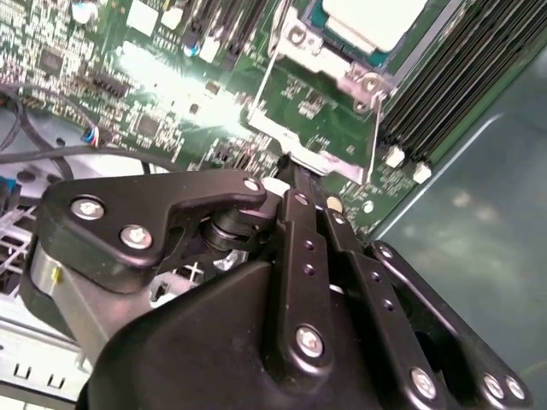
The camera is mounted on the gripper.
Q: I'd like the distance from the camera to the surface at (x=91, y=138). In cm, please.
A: 18.6 cm
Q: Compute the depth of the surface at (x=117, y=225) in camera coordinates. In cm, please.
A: 7.3 cm
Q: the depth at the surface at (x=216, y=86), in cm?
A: 19.0 cm
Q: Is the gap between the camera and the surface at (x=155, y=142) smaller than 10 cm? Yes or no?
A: no
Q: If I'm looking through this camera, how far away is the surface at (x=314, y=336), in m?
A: 0.067 m
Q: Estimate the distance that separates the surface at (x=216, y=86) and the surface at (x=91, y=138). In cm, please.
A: 7.5 cm
